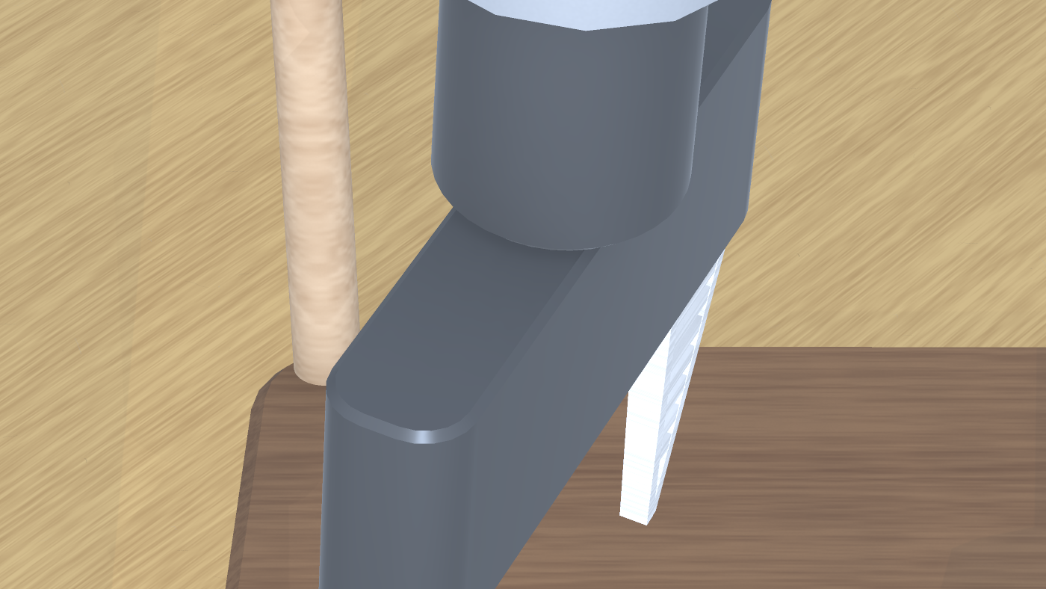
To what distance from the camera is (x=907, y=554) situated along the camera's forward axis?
186.5 centimetres

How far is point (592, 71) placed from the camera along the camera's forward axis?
32.10 inches

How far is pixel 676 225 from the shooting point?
0.892 metres

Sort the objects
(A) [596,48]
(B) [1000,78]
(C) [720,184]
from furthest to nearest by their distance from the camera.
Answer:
(B) [1000,78]
(C) [720,184]
(A) [596,48]

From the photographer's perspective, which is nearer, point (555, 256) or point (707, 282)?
point (555, 256)

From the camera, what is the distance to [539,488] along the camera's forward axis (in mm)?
865

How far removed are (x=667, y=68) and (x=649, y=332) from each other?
8.9cm

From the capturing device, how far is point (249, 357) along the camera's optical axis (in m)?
2.777

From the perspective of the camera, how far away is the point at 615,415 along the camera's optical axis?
194.4 centimetres

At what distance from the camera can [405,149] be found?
9.687ft

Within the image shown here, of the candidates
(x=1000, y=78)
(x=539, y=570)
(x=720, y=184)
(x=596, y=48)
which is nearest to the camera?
(x=596, y=48)

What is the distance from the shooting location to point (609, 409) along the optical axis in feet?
2.924

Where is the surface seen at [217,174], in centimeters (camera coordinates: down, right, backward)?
(-7.3, -18.6, -293.5)

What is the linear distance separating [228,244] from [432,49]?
0.245 m

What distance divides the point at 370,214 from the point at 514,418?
6.769ft

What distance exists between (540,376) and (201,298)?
199.4 centimetres

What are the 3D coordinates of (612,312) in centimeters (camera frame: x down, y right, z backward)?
(0.3, 1.6, -87.1)

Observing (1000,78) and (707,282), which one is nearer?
(707,282)

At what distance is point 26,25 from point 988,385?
125.5 cm

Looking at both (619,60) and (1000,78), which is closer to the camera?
(619,60)

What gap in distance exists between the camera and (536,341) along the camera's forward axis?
83.3 centimetres

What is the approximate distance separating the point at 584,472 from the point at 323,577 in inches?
42.09

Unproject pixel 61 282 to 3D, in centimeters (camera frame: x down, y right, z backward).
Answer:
(-0.7, -27.2, -284.4)
